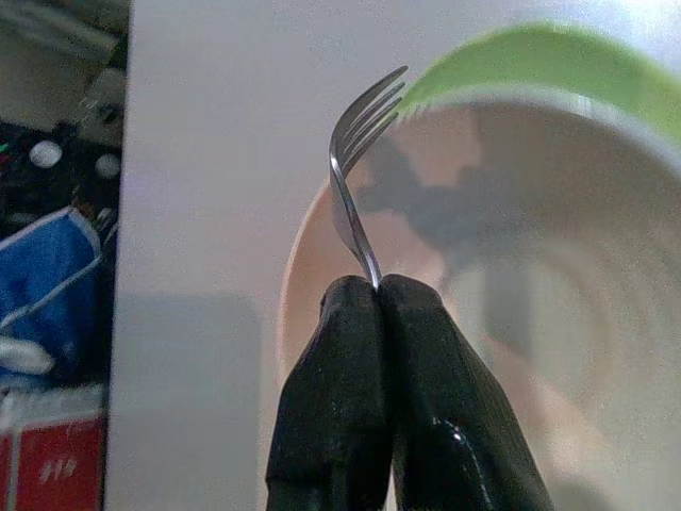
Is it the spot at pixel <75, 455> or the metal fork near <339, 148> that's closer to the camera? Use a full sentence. The nearer to the camera, of the spot at pixel <75, 455> and the metal fork near <339, 148>, is the metal fork near <339, 148>.
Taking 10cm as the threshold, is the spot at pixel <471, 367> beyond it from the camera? No.
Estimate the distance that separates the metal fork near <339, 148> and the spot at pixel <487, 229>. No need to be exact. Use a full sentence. Taking depth into account, the metal fork near <339, 148> and the spot at pixel <487, 229> are 6cm apart.
